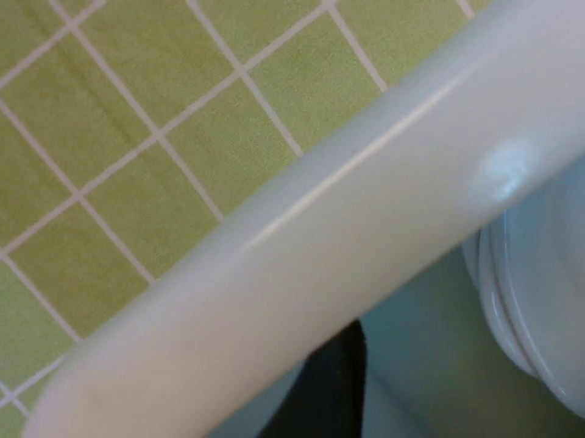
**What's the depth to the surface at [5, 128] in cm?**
20.5 cm

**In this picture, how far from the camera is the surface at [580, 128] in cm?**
6.8 cm

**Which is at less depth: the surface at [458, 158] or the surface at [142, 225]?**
the surface at [458, 158]

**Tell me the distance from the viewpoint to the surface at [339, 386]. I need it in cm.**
8.9 cm

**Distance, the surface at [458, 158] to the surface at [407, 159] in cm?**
0.6 cm

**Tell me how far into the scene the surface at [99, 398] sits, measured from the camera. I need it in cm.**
7.5 cm

